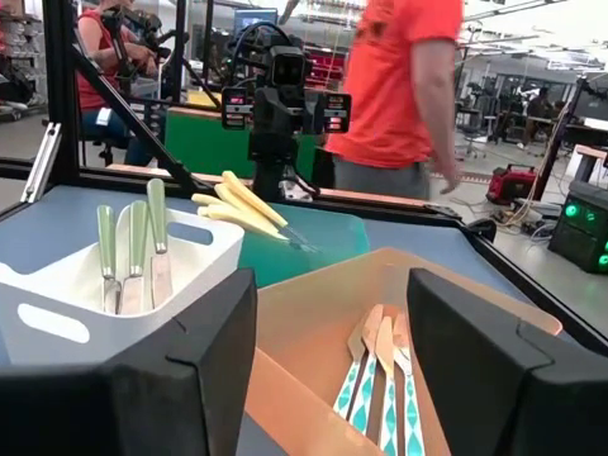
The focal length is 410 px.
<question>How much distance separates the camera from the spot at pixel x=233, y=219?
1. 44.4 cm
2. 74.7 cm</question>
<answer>1</answer>
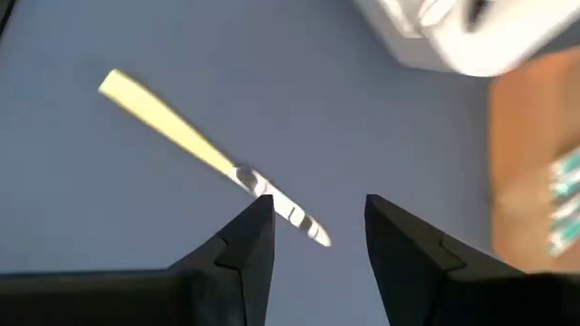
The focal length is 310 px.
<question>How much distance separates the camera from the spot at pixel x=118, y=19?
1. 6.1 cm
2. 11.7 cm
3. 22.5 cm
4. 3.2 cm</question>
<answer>3</answer>
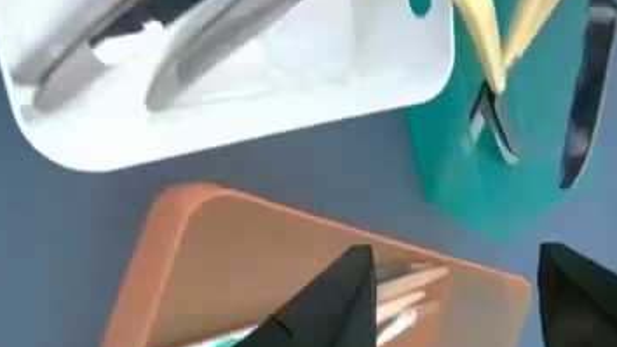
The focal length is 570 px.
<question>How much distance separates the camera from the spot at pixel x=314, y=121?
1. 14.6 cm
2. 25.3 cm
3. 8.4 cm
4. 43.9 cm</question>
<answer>2</answer>
